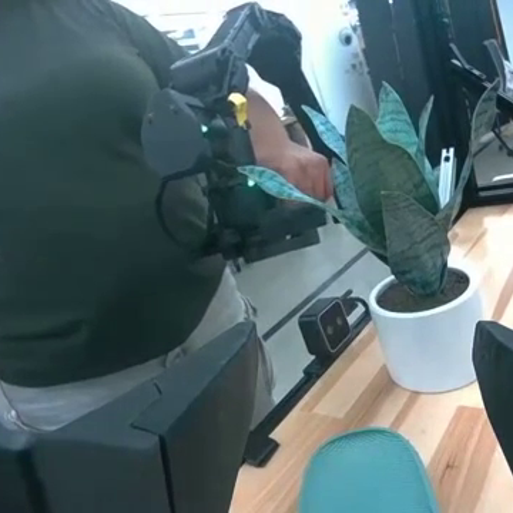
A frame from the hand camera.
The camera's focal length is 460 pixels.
the potted plant @ x=394, y=213 sideways correction: 0.037 m right
the green shirt @ x=10, y=175 sideways correction: 0.284 m left
the white pot @ x=425, y=337 sideways correction: 0.068 m right
the green shirt @ x=10, y=175 offset from fingertips along pointing direction: 0.303 m
